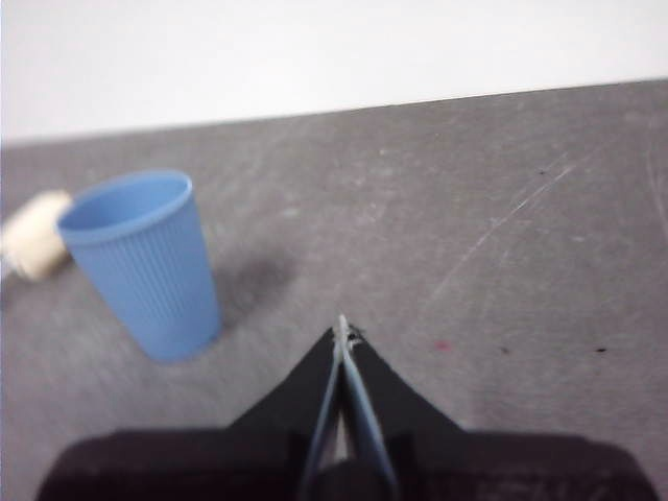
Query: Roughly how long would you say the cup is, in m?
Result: 0.130 meters
